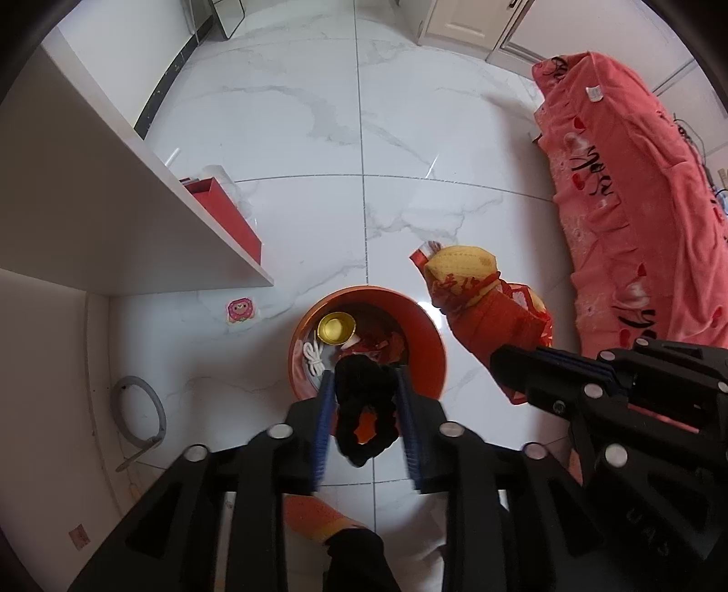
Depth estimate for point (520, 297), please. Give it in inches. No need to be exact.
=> About 4in
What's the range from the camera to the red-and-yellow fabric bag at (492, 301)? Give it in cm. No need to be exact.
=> About 11cm
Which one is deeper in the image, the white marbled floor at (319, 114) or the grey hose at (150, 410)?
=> The white marbled floor
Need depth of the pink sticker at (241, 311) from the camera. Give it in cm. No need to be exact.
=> About 61cm
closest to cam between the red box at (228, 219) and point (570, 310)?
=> The red box at (228, 219)
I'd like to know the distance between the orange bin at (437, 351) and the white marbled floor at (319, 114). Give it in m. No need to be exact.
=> About 0.75m
